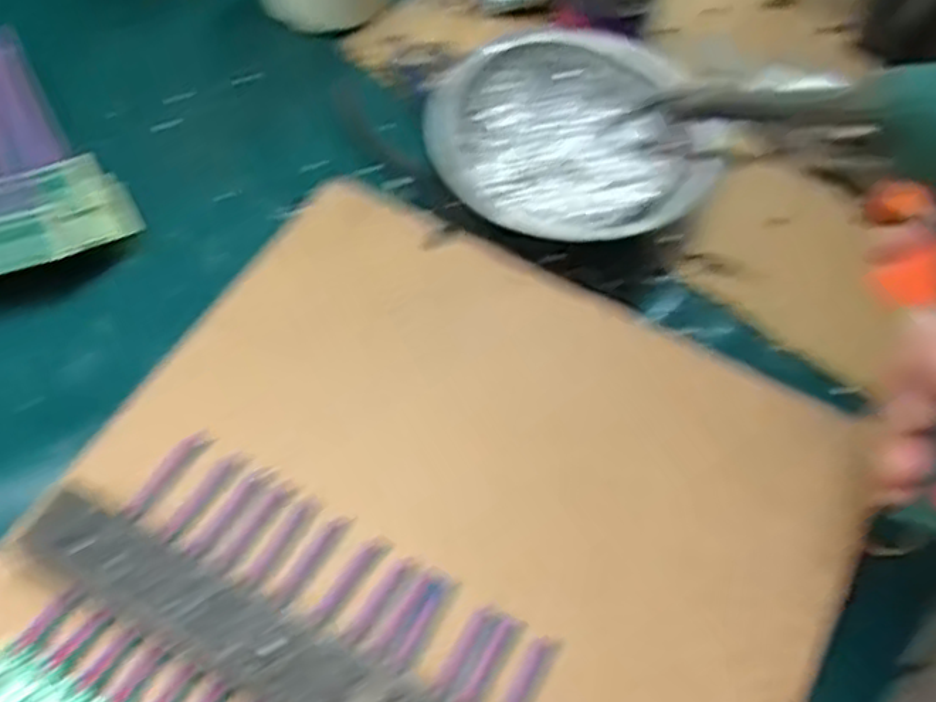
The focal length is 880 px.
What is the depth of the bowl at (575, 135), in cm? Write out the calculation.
Edge pixels: (423, 135), (725, 135)
Real size ~ 14.8 cm
Apparent size = 725 - 423 = 302 px
Depth = focal length * real size / apparent size = 880 * 14.8 / 302 = 43.1 cm
